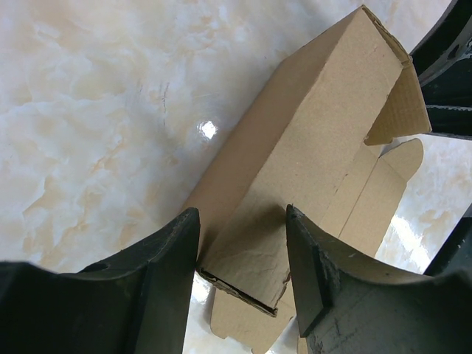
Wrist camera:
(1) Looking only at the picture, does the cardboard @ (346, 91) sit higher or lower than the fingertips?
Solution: higher
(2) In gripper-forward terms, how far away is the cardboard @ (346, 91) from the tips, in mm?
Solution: 64
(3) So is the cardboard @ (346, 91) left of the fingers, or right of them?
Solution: right
